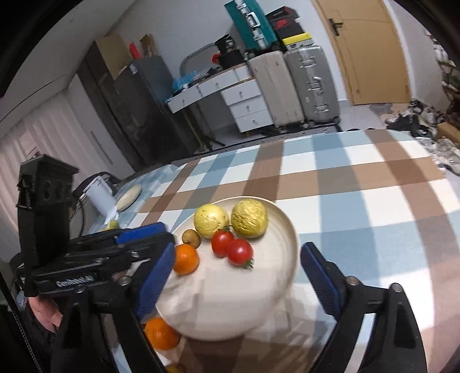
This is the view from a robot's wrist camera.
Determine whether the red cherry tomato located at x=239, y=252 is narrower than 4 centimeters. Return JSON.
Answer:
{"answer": true}
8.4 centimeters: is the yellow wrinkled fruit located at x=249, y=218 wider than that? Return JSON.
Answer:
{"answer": false}
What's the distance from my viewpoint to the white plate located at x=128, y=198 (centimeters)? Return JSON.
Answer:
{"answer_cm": 81.9}
